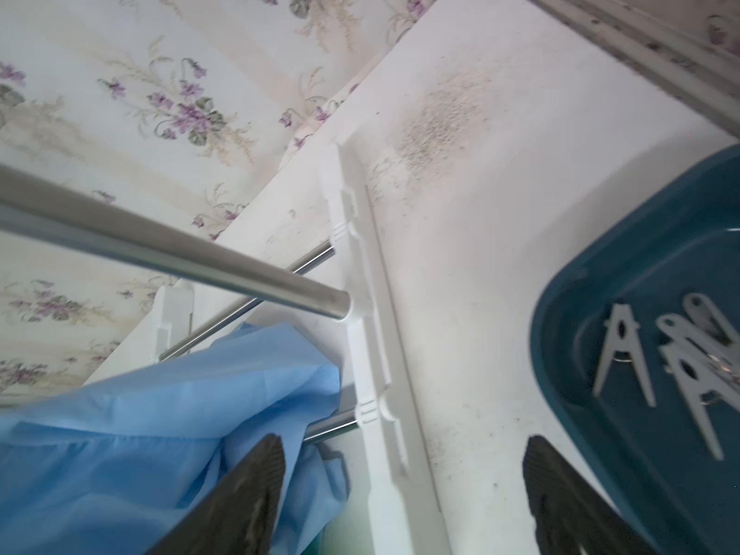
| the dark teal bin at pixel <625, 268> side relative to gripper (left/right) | right |
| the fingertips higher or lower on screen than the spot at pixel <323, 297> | lower |
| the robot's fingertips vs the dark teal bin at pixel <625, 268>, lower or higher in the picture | lower |
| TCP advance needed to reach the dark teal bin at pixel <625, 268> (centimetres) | 12 |
